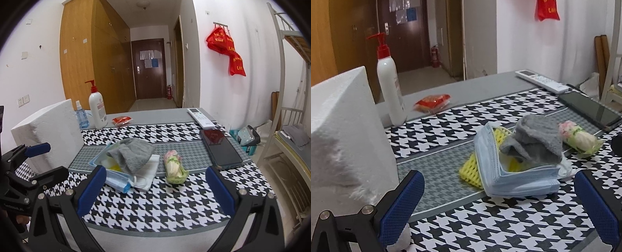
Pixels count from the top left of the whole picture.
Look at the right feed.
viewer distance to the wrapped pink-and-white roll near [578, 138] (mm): 233
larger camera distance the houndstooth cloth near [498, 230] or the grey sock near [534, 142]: grey sock
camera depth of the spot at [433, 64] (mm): 3555
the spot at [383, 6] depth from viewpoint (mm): 2726
